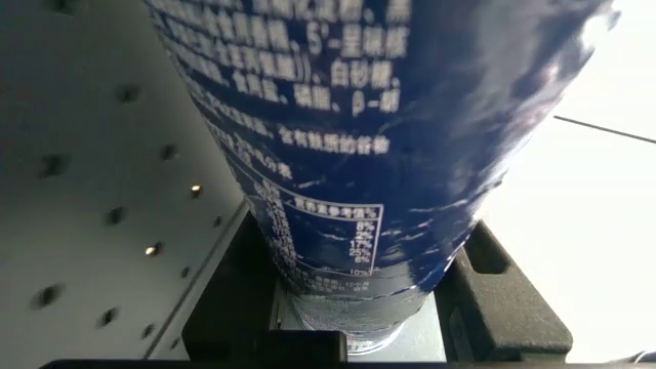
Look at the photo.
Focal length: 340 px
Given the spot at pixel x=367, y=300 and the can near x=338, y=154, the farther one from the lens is the spot at pixel x=367, y=300.
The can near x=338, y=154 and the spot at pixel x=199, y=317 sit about 5 cm from each other.
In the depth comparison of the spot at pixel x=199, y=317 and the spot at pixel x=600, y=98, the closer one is the spot at pixel x=199, y=317.
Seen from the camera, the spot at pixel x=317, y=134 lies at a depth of 4 cm.
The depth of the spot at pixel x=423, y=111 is 4 cm.
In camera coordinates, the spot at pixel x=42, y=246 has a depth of 8 cm.
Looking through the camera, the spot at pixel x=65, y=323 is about 9 cm away.
